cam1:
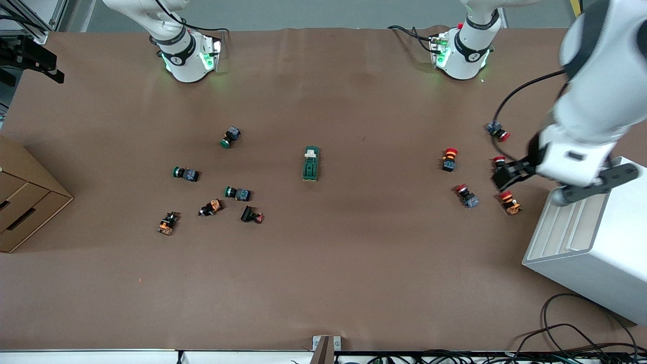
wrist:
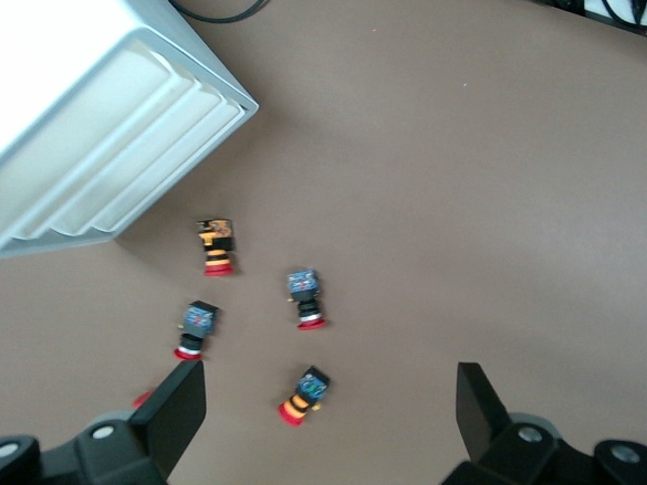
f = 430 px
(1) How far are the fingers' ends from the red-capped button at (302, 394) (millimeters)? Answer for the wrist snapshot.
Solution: The red-capped button at (302, 394) is 449 millimetres away.
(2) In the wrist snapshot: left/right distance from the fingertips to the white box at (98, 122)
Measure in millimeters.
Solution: About 208 millimetres left.
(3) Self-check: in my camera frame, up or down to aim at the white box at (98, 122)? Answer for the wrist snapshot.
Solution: Up from the camera's view.
